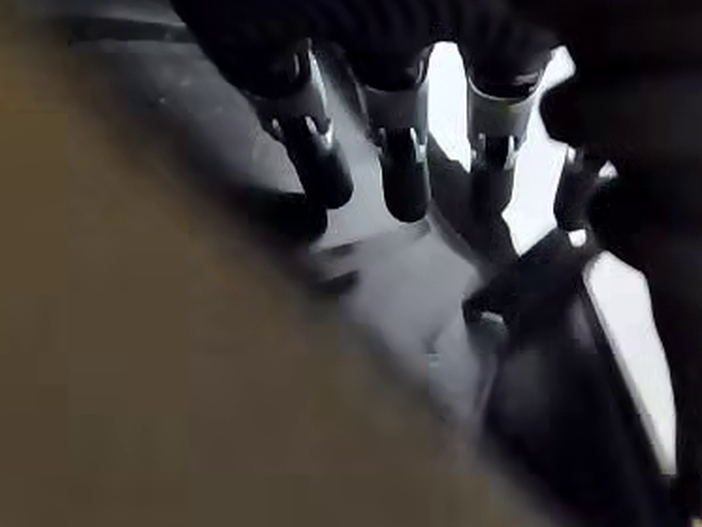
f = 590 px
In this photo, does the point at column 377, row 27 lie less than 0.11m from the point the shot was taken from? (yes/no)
Yes
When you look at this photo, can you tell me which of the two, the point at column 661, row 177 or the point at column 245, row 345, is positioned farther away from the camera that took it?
The point at column 245, row 345
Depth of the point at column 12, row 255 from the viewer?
About 0.080m
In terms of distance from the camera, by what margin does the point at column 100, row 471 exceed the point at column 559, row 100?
About 0.021m
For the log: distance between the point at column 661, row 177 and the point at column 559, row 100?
About 0.015m
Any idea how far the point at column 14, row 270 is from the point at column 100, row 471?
About 0.030m
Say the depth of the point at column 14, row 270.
About 0.081m
